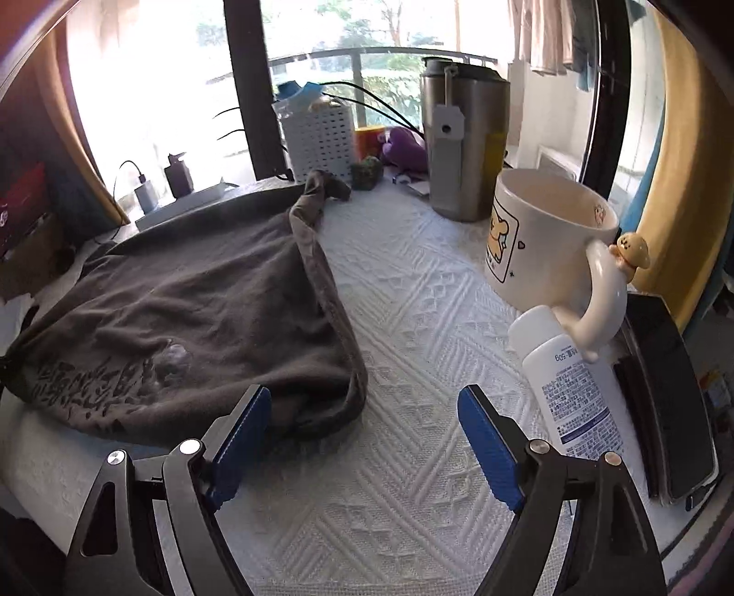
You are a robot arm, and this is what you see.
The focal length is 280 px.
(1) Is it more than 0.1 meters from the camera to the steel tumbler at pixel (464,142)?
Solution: Yes
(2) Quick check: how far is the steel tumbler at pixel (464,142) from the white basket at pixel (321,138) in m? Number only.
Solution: 0.211
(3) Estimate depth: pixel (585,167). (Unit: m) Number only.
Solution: 0.522
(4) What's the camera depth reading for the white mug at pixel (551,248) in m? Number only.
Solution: 0.143
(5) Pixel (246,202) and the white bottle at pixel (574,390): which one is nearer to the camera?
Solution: white bottle at pixel (574,390)
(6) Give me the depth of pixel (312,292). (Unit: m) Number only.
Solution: 0.208
